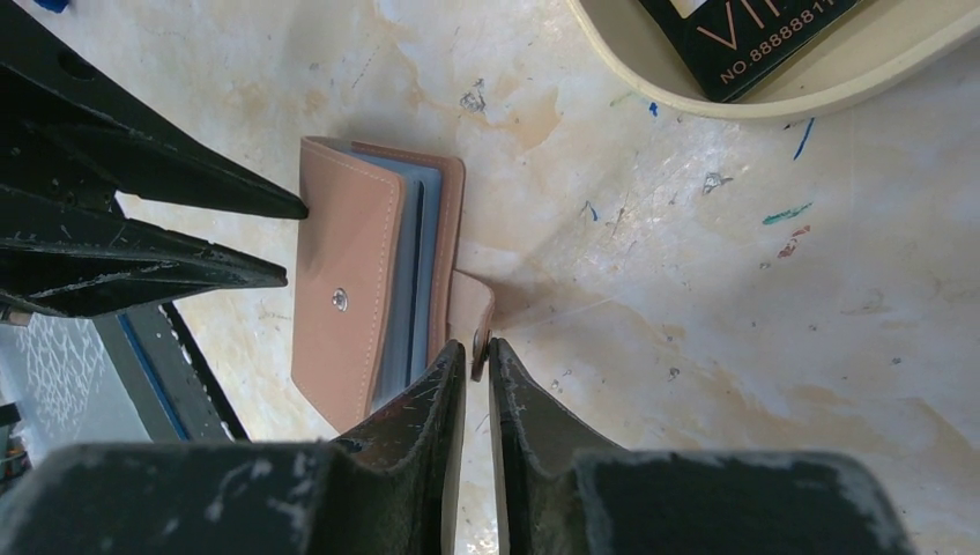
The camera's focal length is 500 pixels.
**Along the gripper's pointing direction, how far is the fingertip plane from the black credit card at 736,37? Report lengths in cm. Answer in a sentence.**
In the pointing direction, the distance still to close between the jaws and the black credit card at 736,37 is 3.5 cm.

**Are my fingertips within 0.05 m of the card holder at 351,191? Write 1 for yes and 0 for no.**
0

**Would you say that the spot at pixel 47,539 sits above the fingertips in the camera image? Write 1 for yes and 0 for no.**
0.

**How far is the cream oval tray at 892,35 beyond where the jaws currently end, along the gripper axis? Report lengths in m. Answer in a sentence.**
For the fingertips to be even with the cream oval tray at 892,35, the arm must advance 0.028 m.

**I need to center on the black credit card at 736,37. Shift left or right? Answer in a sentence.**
In this image, the black credit card at 736,37 sits on the gripper's right.

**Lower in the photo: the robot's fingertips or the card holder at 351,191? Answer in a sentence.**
The robot's fingertips are lower in the photo.

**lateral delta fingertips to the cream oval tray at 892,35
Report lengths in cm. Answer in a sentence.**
The sideways correction needed to align the end effector with the cream oval tray at 892,35 is 9.0 cm to the right.

